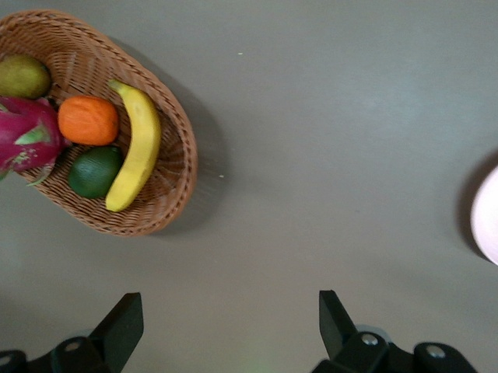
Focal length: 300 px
Prompt: Which way should the wrist camera pan, right or left, to push the banana at (x=135, y=171) out of the image soonest?
Response: right

Prompt: If I push the basket at (x=82, y=58) from its left side, will it move away from the centre or toward the centre of the photo?
Response: toward the centre

Prompt: In the camera image, which side of the banana at (x=135, y=171), left or right, is the one nearer the gripper?
Response: right

